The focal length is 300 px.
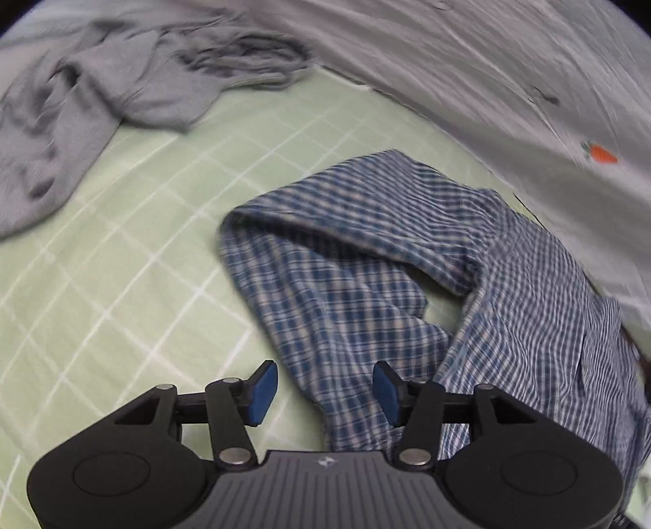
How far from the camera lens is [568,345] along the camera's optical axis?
0.792 feet

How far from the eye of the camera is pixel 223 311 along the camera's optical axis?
0.181 meters

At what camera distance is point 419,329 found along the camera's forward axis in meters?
0.194

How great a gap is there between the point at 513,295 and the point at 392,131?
26.6 cm

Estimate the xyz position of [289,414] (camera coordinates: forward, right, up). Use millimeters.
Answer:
(161, -20, -69)

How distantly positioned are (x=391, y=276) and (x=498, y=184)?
32.4 cm

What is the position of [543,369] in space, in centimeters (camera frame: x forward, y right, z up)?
(21.8, 20.0, -7.1)

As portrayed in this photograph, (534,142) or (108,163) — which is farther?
(534,142)

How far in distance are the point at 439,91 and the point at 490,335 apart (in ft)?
1.159

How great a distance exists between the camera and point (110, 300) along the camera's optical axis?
0.159m

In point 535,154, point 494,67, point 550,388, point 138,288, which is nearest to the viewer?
point 138,288

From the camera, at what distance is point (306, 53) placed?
0.348m

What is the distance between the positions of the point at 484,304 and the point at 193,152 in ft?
0.942

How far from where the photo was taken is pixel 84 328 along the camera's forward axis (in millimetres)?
144

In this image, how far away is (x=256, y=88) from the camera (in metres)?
0.328

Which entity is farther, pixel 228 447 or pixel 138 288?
pixel 138 288

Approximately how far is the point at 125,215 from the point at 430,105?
0.415m

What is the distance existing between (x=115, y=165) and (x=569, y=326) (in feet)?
1.597

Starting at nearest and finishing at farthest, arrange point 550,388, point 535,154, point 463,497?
point 463,497
point 550,388
point 535,154

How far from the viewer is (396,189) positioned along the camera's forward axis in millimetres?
260

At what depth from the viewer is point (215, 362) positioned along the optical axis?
0.538ft

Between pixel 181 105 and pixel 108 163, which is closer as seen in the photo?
pixel 108 163

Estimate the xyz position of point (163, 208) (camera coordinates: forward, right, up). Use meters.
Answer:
(0.205, -0.126, 0.065)
